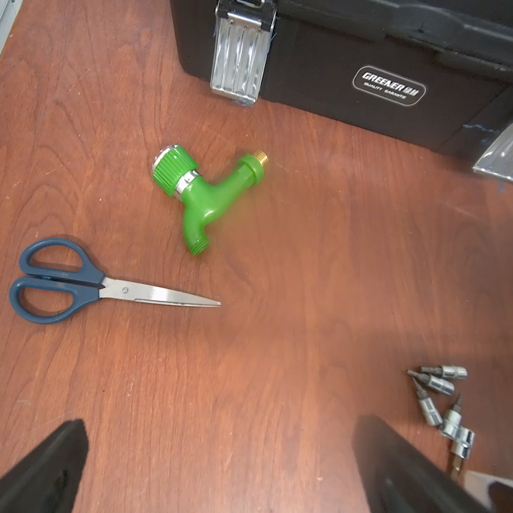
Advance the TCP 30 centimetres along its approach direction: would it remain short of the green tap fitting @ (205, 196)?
No.
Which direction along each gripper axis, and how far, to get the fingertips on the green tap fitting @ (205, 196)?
Left 0.6 inches / up 1.0 inches / forward 7.1 inches.
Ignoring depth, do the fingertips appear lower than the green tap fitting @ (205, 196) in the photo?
Yes.
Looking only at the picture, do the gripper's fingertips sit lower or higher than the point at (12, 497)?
Higher.
